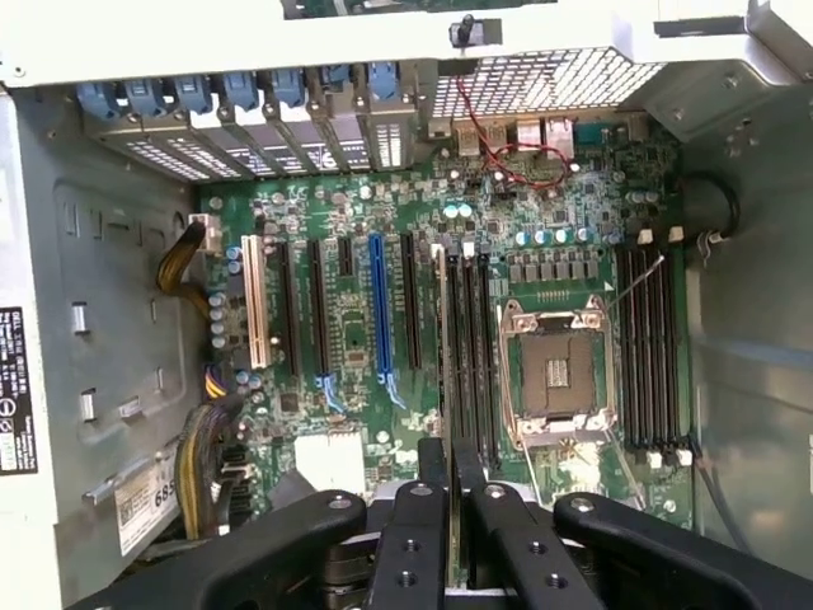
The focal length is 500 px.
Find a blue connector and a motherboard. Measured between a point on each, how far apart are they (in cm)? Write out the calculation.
Blue connector: at (376, 242), depth ≈ 32.5 cm
Motherboard: at (332, 305), depth ≈ 33.3 cm
Offset in the image plane ≈ 5.1 cm
Depth offset = 33.3 - 32.5 = 0.8 cm
Distance = sqrt(offset in the image plane^2 + depth offset^2) = sqrt(5.1^2 + 0.8^2) = 5.2 cm
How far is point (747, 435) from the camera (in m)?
0.29
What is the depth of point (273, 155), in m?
0.28
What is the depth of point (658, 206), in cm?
33.4
